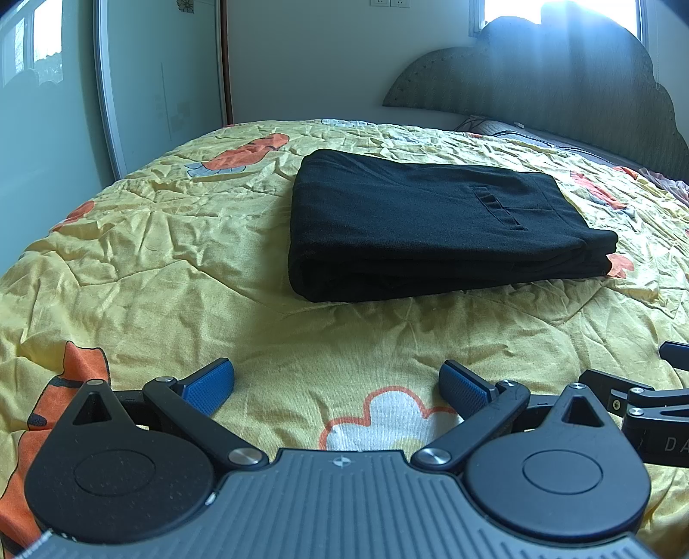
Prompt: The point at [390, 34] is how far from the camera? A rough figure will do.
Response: 105cm

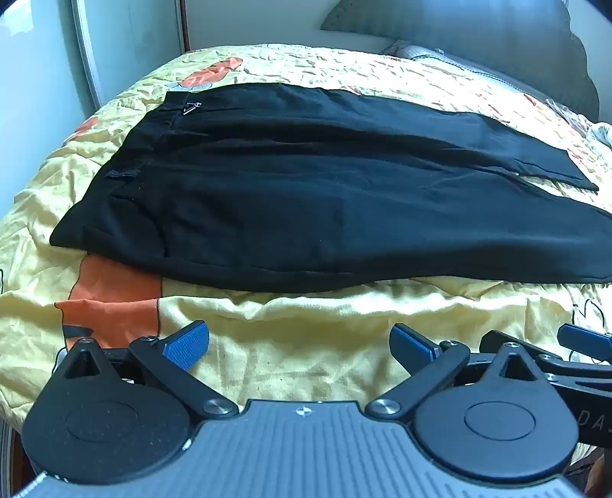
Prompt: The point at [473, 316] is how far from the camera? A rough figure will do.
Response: 17cm

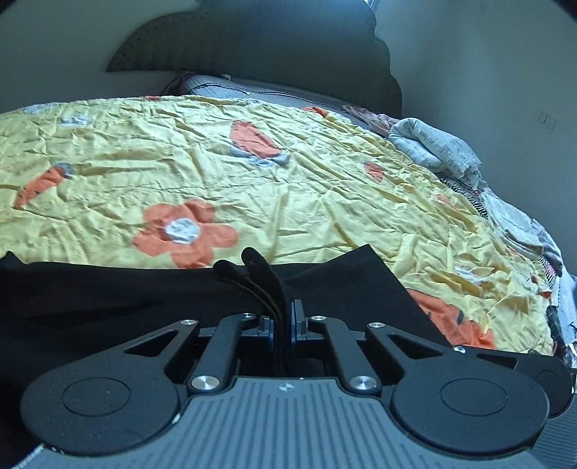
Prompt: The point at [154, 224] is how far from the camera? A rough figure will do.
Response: 24cm

